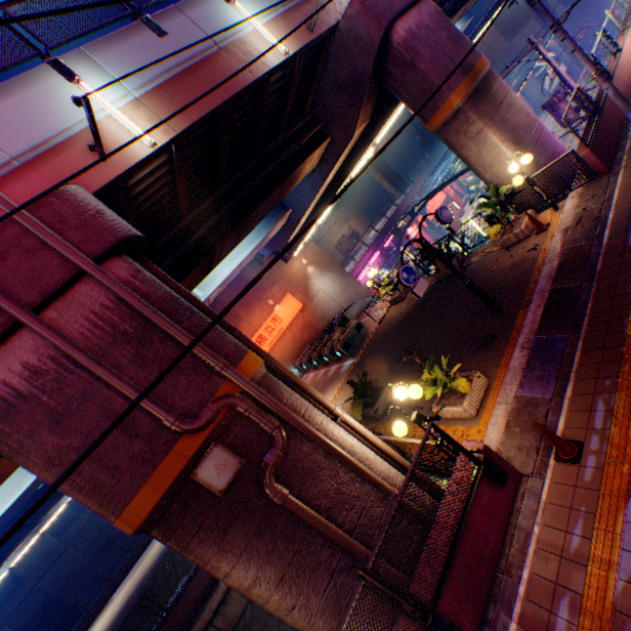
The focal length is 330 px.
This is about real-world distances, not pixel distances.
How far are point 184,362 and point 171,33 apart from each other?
26.7ft

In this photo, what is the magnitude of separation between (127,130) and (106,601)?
122 feet

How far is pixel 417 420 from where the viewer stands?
6.53 meters

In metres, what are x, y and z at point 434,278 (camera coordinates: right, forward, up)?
(5.32, 14.55, 1.64)

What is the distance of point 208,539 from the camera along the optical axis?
504 cm

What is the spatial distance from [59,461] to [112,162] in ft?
18.4

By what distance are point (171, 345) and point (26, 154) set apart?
4.64 m

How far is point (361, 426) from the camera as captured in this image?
6.93 metres

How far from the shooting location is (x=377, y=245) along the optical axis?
118 ft

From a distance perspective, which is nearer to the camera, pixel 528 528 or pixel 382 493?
pixel 528 528

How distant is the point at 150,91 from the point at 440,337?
10.5m

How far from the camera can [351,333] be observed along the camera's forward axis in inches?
699

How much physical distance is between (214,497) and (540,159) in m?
14.4

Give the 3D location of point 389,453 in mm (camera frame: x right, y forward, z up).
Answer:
(1605, 7000, -2983)

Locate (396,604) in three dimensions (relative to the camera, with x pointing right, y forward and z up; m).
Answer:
(1.06, 4.18, -3.77)

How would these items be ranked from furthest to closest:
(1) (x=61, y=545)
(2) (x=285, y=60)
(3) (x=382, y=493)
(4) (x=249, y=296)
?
(1) (x=61, y=545) > (4) (x=249, y=296) > (2) (x=285, y=60) > (3) (x=382, y=493)

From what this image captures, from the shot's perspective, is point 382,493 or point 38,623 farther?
point 38,623

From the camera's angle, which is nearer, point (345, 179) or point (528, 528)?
point (528, 528)

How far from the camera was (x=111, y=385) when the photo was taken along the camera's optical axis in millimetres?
5074

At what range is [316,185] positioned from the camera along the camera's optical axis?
53.4ft

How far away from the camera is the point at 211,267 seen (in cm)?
1206

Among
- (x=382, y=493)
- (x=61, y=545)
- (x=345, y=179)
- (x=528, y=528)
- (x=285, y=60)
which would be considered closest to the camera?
(x=528, y=528)

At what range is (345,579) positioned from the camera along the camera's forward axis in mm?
5587
